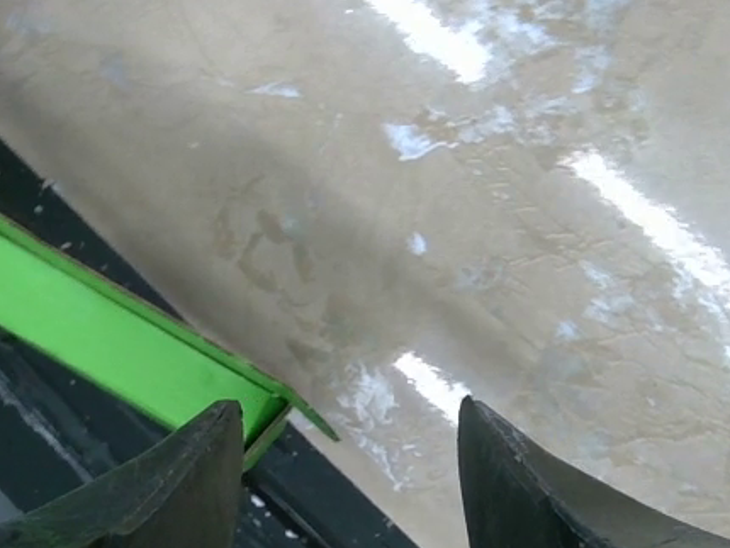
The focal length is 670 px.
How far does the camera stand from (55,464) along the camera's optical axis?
354 millimetres

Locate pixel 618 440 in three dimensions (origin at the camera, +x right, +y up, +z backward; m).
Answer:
(0.112, -0.073, -0.290)

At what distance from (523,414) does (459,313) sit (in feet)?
0.179

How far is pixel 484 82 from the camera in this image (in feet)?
0.996

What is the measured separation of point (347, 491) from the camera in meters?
0.322

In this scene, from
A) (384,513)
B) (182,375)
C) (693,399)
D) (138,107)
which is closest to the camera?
(182,375)

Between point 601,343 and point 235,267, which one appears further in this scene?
point 235,267

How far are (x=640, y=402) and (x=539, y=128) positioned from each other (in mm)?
128

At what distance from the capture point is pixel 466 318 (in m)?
0.306

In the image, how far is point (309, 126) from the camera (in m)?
0.324

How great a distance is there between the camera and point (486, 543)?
10.7 centimetres

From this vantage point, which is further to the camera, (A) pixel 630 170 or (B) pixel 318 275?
(B) pixel 318 275

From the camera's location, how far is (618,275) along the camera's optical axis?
0.951ft

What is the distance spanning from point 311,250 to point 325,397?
2.84 inches

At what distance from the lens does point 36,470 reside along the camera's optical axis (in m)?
0.357

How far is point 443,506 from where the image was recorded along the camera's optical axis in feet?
1.015

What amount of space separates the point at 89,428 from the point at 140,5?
0.222 m

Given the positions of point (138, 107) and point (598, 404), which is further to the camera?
point (138, 107)

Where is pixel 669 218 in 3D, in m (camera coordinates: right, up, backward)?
(0.128, 0.023, -0.285)

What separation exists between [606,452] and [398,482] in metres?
0.097

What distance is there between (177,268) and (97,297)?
157mm

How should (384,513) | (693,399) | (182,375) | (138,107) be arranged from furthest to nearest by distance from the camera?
1. (138,107)
2. (384,513)
3. (693,399)
4. (182,375)

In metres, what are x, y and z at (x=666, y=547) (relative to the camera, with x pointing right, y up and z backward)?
(0.030, -0.027, -0.064)
